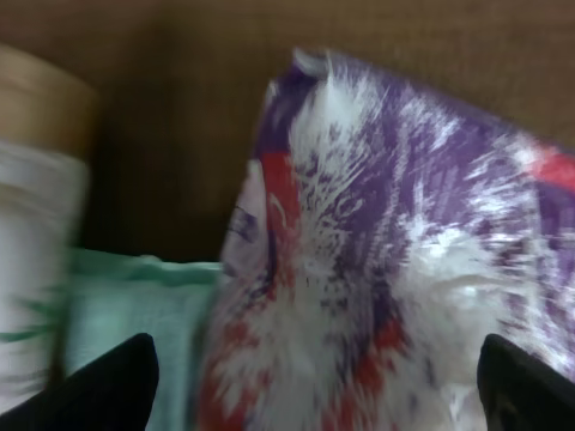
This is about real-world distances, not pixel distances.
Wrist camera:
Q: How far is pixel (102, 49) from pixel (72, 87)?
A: 0.040 metres
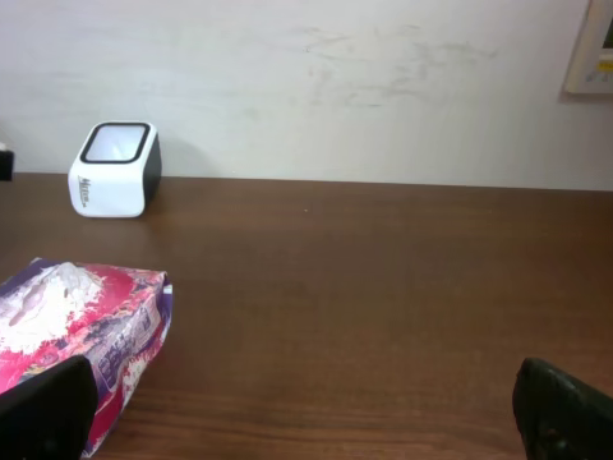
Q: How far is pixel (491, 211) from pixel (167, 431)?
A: 0.475 metres
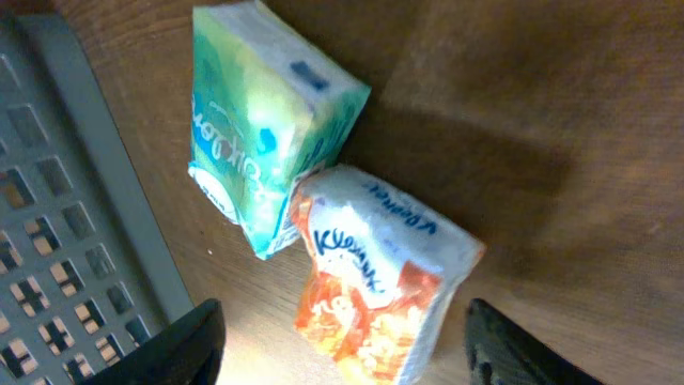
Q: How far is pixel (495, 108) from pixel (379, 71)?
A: 0.033 metres
